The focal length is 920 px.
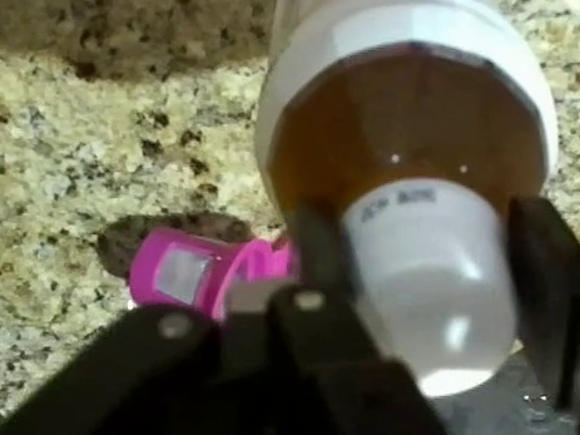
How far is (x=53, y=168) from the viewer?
39.0 centimetres

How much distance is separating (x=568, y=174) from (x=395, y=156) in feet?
0.761

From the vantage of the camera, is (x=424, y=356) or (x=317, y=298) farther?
(x=424, y=356)

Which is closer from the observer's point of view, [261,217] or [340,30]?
[340,30]

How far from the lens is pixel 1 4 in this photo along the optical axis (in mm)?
349

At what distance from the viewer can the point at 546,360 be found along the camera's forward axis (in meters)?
0.148

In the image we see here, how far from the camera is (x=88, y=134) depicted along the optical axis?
380mm

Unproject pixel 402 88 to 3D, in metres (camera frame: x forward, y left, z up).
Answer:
(0.177, -0.022, 0.025)

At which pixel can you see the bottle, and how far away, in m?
(412, 110), 0.174 m

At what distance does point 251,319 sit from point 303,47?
0.078m

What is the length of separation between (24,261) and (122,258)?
4.6 cm

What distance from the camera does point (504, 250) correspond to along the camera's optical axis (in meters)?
0.162

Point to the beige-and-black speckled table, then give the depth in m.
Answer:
(55, 148), 0.384 m

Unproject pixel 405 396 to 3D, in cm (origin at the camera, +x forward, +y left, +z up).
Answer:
(10.0, -1.2, -1.9)

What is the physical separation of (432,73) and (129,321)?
0.283 feet

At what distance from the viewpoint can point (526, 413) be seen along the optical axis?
658 millimetres

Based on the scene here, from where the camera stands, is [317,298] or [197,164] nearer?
[317,298]

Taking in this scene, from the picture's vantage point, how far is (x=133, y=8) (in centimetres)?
34.8

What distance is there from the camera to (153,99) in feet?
1.211
